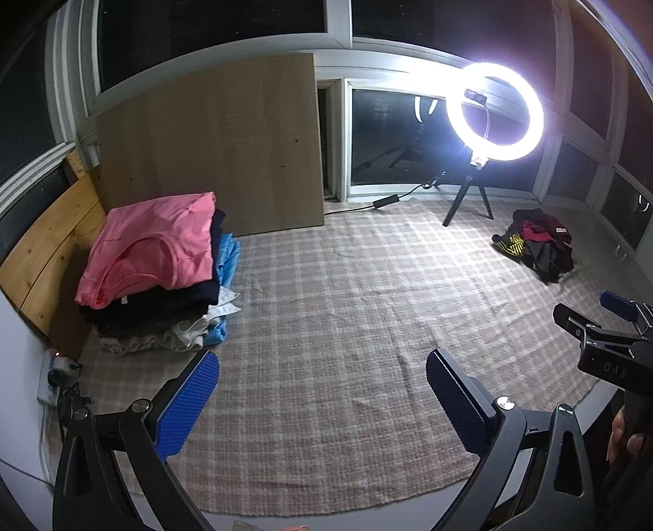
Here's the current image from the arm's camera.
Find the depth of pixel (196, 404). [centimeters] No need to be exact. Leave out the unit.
8

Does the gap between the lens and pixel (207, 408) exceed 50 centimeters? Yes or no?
No.

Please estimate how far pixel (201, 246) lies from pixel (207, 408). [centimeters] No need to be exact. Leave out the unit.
21

